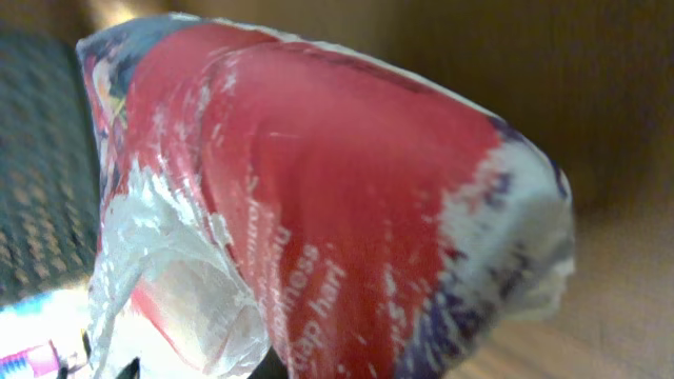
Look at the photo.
i need the depth for the spot at pixel (611, 82)
Roughly is fine. Use a full sentence.
The z-distance from the camera to the spot at pixel (611, 82) is 8cm.
From the camera's point of view, how much farther is the spot at pixel (22, 194) than the spot at pixel (590, 257)? Roughly is fine. Use a full sentence.
Subtracting the depth of the spot at pixel (590, 257) from that of the spot at pixel (22, 194) gives 34cm.
how much further back is the spot at pixel (86, 111) compared to the spot at pixel (548, 350)
Roughly is fine. Use a full sentence.
Along the viewing axis, the spot at pixel (86, 111) lies beyond the spot at pixel (548, 350) by 36cm.
Depth estimate for the spot at pixel (65, 81), please. Roughly is fine. Use a full sentence.
The depth of the spot at pixel (65, 81) is 44cm.
